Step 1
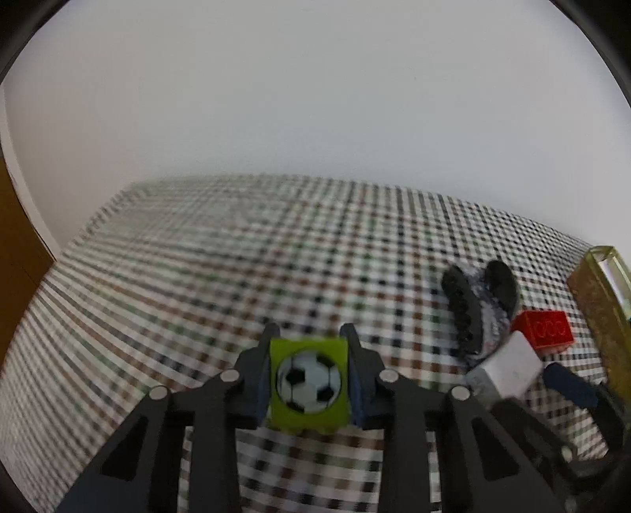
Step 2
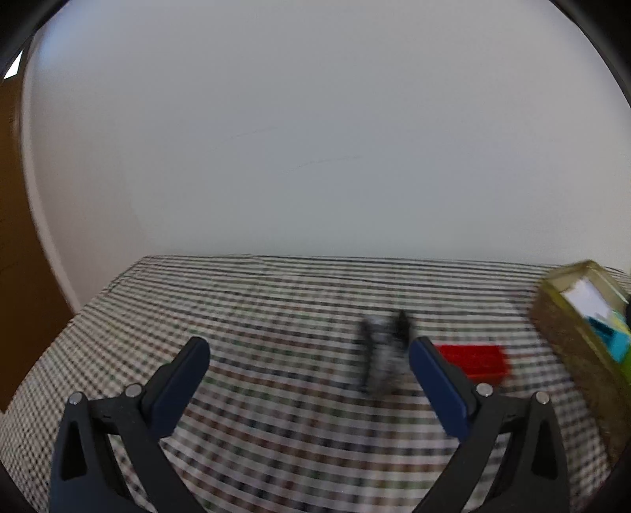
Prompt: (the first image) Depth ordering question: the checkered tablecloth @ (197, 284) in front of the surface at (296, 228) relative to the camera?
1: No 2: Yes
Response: 2

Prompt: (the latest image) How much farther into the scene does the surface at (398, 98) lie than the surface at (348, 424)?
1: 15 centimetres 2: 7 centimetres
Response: 2

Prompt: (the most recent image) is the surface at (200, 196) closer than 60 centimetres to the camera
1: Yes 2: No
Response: 1

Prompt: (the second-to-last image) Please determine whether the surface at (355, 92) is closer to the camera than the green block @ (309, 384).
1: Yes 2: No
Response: 2

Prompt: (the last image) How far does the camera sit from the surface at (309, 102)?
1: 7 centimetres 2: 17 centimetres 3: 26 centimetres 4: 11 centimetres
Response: 3

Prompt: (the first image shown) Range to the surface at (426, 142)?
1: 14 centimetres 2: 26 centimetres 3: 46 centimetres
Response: 2

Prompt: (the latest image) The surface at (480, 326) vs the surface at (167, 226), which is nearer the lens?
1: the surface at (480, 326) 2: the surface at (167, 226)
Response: 1

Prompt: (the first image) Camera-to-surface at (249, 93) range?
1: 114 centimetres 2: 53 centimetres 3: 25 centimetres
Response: 3

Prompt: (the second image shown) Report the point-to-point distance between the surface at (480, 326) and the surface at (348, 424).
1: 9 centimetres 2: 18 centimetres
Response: 2

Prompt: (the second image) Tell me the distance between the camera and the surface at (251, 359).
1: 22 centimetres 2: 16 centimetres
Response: 1

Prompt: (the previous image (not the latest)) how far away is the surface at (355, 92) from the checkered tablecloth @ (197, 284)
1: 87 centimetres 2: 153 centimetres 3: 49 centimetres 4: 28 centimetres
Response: 4

